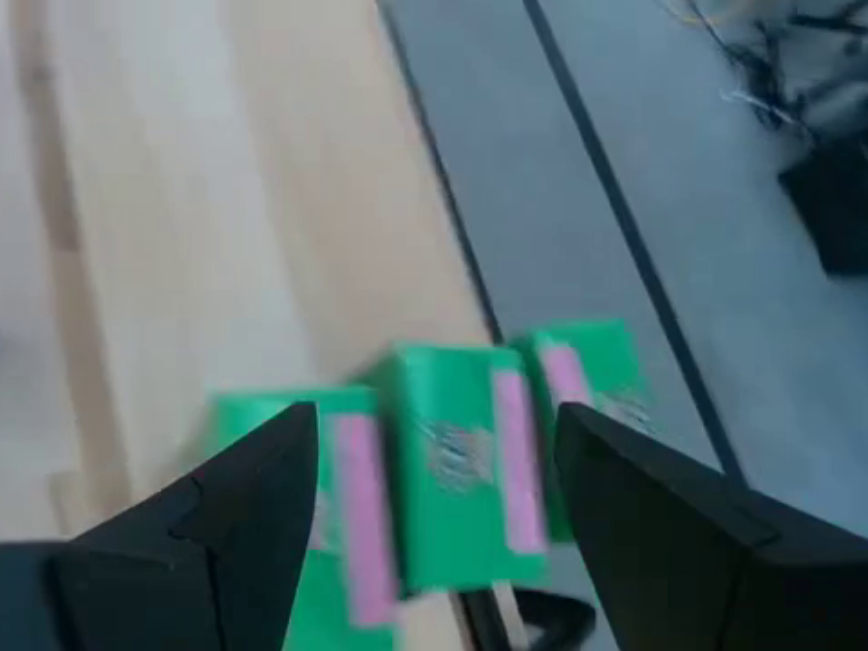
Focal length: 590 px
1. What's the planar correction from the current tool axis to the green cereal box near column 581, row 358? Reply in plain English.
Move the gripper 2.2 inches right and 0.9 inches down.
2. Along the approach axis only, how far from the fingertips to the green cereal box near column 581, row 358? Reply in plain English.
Close to 3.3 inches.
